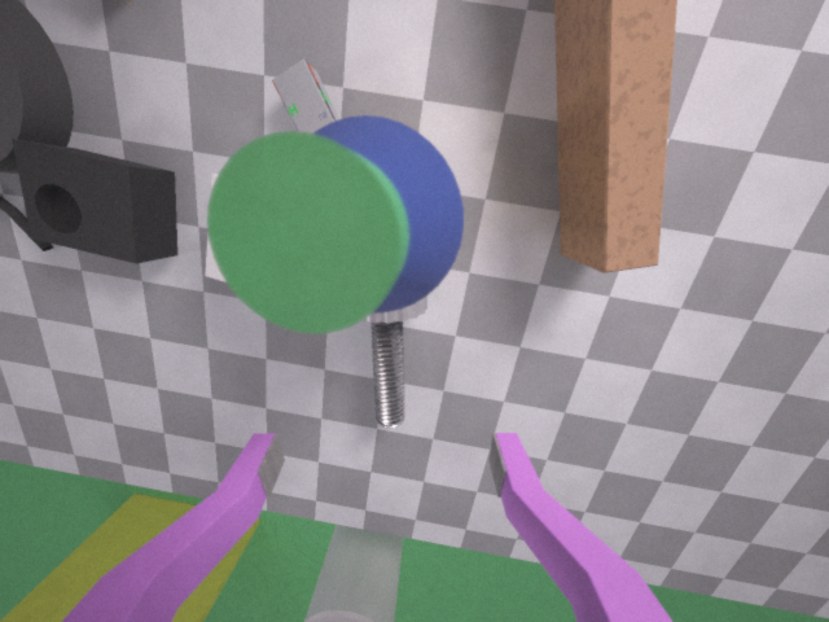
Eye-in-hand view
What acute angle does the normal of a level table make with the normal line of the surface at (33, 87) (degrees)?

About 90°.

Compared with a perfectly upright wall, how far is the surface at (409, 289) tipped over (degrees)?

About 26°.

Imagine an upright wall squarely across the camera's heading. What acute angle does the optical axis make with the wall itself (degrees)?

About 20°.

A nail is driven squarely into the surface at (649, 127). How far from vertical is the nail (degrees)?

About 0°.

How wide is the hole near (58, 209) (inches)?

About 1.0 in.

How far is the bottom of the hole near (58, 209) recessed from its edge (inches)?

About 0.4 in.

